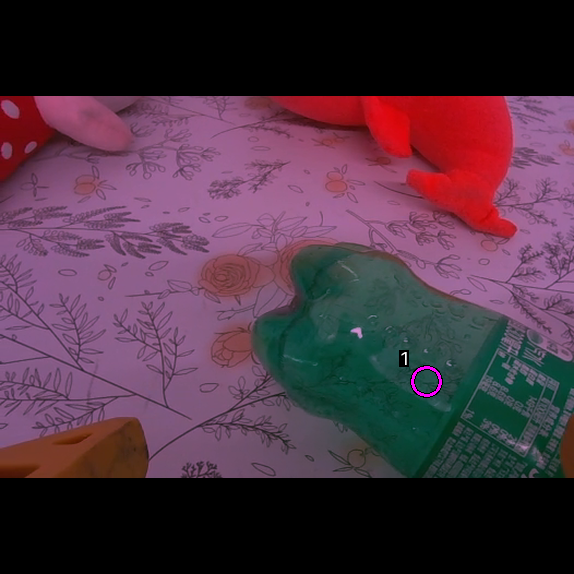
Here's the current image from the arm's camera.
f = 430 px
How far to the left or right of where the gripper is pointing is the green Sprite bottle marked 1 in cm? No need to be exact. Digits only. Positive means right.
2
